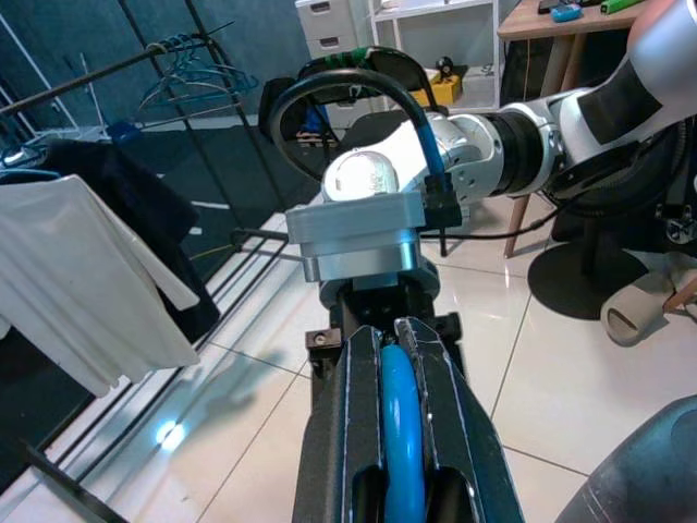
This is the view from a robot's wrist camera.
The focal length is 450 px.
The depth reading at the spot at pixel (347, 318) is 0.206 m.
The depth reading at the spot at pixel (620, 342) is 1.124 m.
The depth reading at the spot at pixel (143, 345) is 1.159 m.
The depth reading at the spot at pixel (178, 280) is 1.110 m.
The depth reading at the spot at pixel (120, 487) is 1.141 m.
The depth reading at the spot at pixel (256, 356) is 1.386 m.
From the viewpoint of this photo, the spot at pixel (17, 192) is 0.829 m away.
